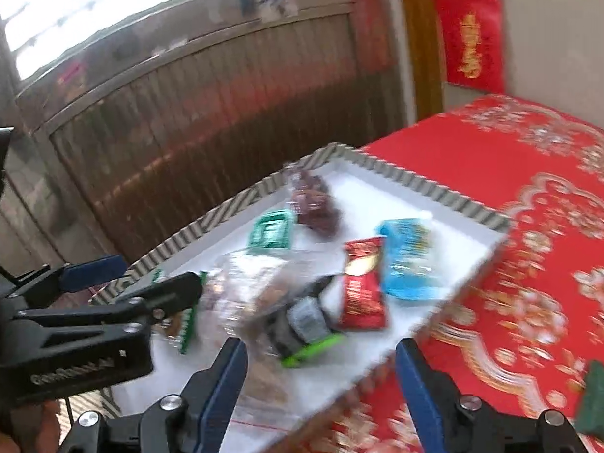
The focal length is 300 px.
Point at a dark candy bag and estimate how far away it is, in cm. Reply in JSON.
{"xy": [314, 199], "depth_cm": 25.5}
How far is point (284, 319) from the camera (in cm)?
18.8
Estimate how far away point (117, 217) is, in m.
0.431
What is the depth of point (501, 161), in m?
0.314
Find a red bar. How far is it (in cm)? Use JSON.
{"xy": [363, 286], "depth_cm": 21.6}
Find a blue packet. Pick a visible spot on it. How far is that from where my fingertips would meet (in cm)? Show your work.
Where the fingertips would meet: at (322, 346), depth ≈ 12.9 cm
Blue packet: at (406, 258), depth ≈ 20.7 cm
Forward = object depth − fingertip depth = 20.7 − 12.9 = 7.8 cm
Right of the fingertips ≈ 5.9 cm
Down from the fingertips ≈ -4.0 cm
Total distance = √(forward² + right² + down²) = √(7.8² + 5.9² + (-4.0)²) = 10.6 cm
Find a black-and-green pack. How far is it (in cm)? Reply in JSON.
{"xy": [306, 327], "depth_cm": 18.2}
